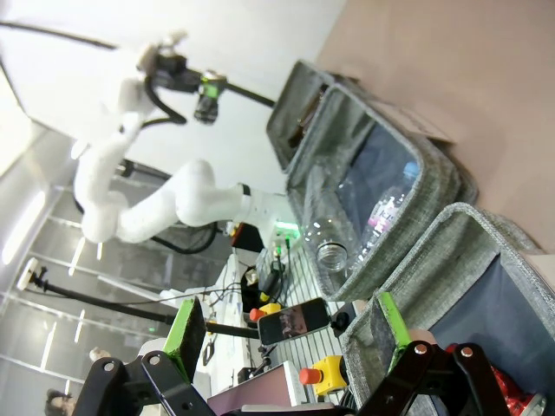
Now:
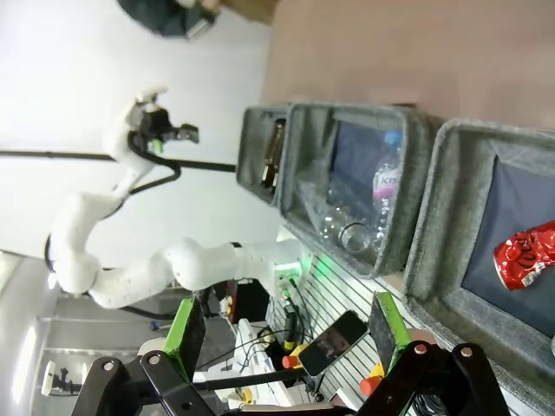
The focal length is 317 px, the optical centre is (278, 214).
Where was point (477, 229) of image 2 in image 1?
[447, 308]
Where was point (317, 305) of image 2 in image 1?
[301, 273]
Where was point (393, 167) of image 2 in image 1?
[397, 205]
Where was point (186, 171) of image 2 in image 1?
[229, 94]
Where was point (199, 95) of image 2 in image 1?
[263, 26]
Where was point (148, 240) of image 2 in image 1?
[174, 147]
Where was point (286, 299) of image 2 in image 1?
[275, 256]
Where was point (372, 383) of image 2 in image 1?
[310, 374]
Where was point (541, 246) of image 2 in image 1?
hidden
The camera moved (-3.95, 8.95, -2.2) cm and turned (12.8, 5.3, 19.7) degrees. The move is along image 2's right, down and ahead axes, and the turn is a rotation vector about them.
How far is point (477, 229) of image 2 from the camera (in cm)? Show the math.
Match in image 1: (447, 308)
Lens distortion: too large to triangulate
Estimated depth ≈ 32.6 cm
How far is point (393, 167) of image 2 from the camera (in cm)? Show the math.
Match in image 1: (397, 205)
Lens distortion: too large to triangulate
Estimated depth ≈ 39.8 cm
